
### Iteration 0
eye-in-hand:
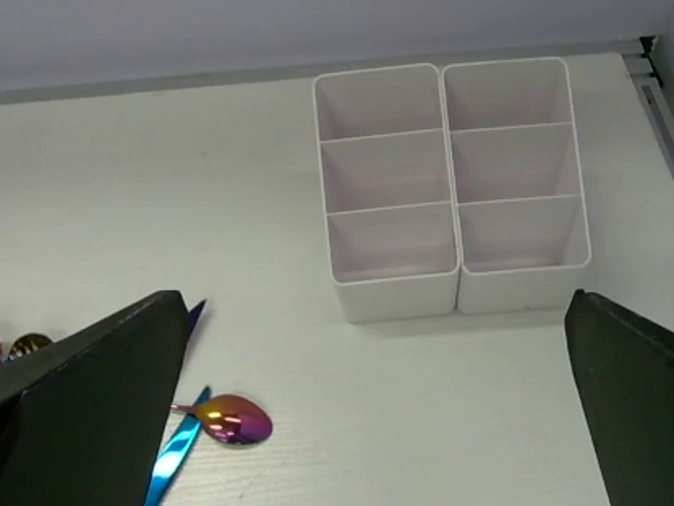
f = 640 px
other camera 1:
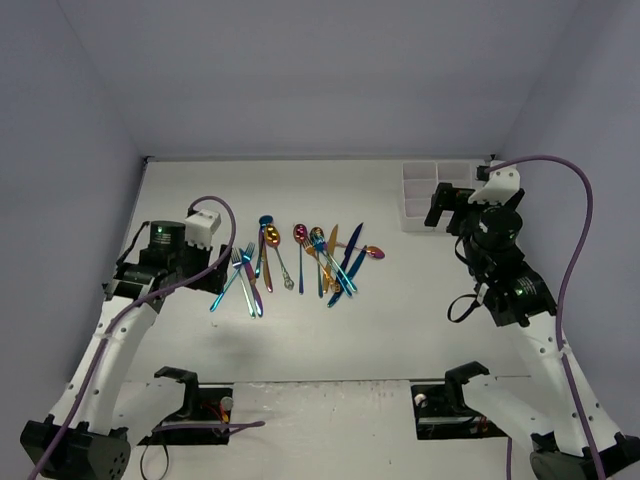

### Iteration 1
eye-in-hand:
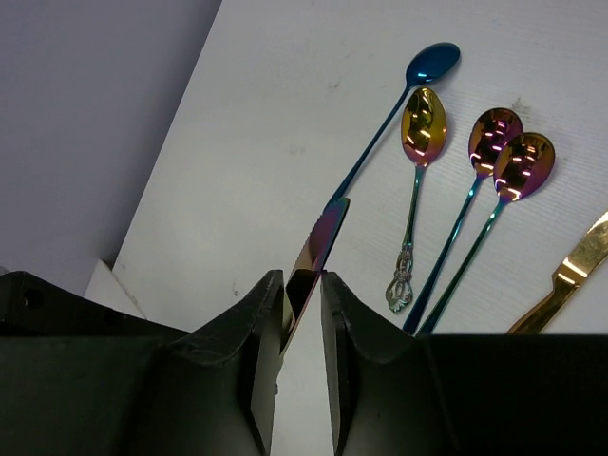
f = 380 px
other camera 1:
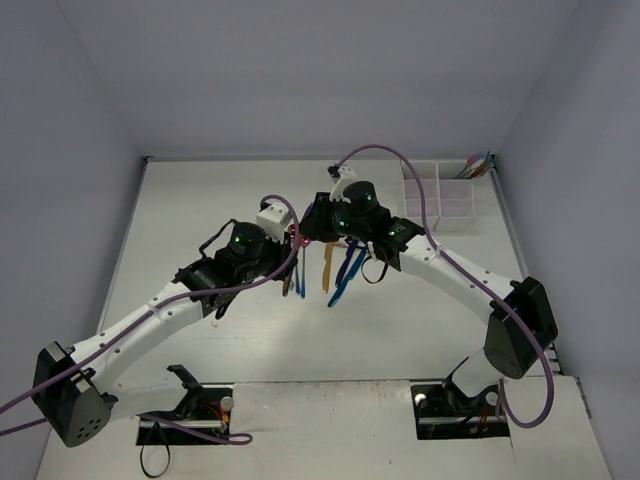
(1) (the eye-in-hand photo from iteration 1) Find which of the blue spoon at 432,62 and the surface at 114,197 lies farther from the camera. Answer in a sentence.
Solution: Checking the blue spoon at 432,62 against the surface at 114,197, the farther from the camera turns out to be the surface at 114,197.
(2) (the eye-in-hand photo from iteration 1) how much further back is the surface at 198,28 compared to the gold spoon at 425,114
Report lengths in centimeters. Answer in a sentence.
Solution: The extra depth of the surface at 198,28 over the gold spoon at 425,114 is 28.5 cm.
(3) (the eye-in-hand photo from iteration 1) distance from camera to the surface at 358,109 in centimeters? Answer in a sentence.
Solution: In camera coordinates, the surface at 358,109 has a depth of 40.2 cm.
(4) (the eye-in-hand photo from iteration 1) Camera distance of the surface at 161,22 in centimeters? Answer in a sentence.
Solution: The camera sees the surface at 161,22 at a depth of 57.3 cm.
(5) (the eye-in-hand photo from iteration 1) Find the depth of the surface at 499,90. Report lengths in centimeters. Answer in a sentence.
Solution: From the lens, the surface at 499,90 is about 32.0 cm away.
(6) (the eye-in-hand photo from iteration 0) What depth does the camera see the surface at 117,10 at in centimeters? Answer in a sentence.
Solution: The surface at 117,10 appears at a camera distance of 62.4 cm.
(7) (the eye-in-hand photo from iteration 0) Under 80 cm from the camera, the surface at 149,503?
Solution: Yes
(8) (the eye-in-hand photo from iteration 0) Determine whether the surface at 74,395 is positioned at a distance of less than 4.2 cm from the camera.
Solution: No
